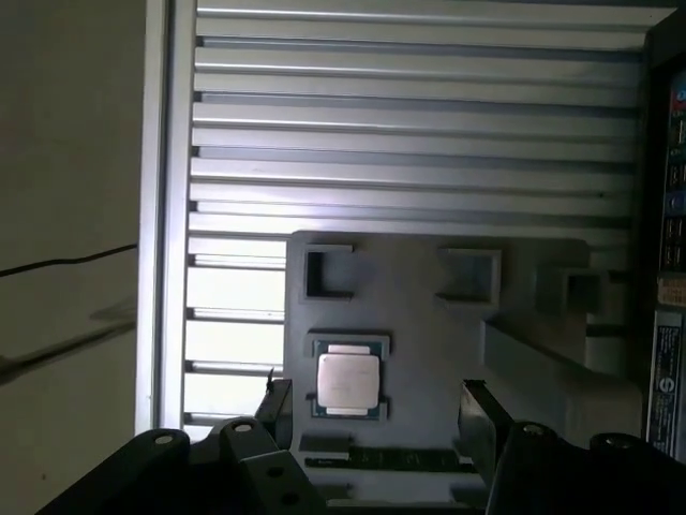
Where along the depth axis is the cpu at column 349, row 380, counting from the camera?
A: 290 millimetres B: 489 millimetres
A: 290 millimetres

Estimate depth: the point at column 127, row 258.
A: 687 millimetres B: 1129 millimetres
B: 1129 millimetres

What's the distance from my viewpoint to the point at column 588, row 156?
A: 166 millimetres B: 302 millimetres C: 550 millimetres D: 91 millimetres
B: 302 millimetres

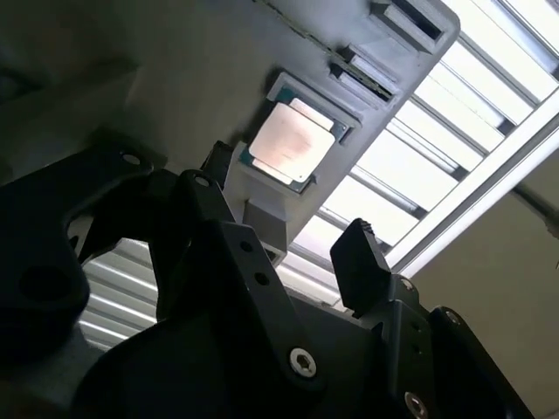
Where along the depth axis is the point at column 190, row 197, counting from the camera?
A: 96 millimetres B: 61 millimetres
A: 96 millimetres

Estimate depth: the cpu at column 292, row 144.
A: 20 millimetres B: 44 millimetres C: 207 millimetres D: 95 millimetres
C: 207 millimetres

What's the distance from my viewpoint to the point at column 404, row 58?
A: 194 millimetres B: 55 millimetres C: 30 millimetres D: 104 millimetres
A: 194 millimetres

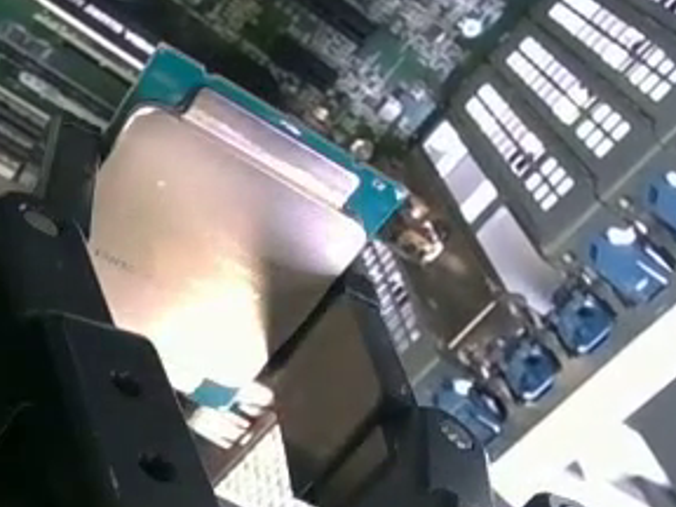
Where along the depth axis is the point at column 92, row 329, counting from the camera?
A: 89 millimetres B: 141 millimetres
A: 89 millimetres

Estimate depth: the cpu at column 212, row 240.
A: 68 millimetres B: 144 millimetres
B: 144 millimetres

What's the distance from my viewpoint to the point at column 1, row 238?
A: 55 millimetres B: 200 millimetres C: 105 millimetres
C: 105 millimetres

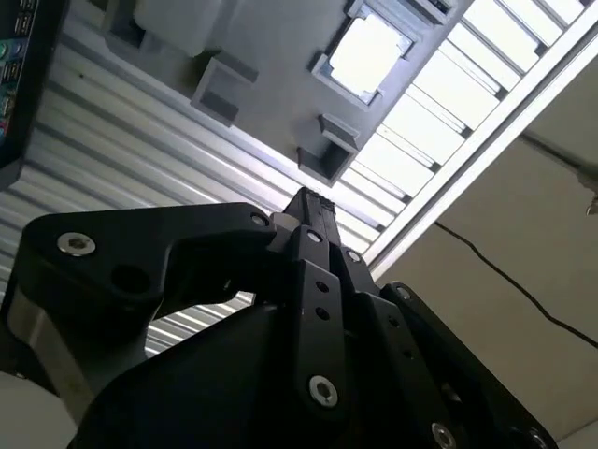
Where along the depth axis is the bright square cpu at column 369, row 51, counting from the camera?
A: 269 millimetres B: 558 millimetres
A: 269 millimetres

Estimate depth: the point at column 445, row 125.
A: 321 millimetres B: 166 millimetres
A: 321 millimetres

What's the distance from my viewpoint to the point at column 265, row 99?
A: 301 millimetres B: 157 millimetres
A: 301 millimetres

